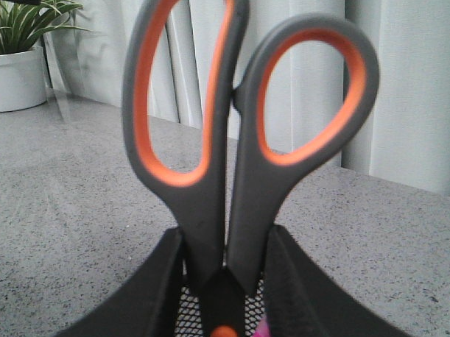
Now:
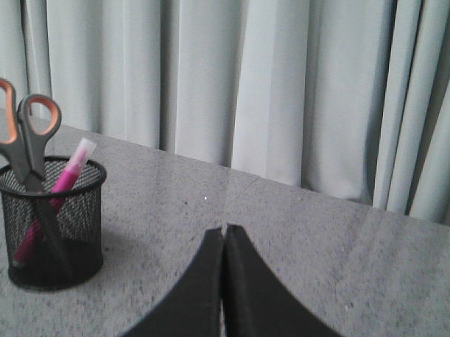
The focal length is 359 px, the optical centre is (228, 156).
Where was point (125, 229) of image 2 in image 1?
out of view
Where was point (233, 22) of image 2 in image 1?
out of view
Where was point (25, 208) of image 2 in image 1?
out of view
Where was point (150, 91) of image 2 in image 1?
[329, 88]
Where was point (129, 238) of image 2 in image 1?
out of view
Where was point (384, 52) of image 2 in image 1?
out of view
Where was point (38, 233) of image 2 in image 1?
out of view
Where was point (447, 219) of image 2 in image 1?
out of view
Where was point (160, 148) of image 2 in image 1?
[342, 167]
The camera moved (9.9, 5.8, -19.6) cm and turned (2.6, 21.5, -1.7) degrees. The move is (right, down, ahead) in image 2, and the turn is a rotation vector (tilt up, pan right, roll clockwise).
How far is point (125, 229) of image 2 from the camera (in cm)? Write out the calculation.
Match in image 1: out of view, so can't triangulate
Depth ≈ 42.1 cm
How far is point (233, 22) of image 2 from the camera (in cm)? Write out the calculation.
Match in image 1: out of view, so can't triangulate
Depth ≈ 61.2 cm
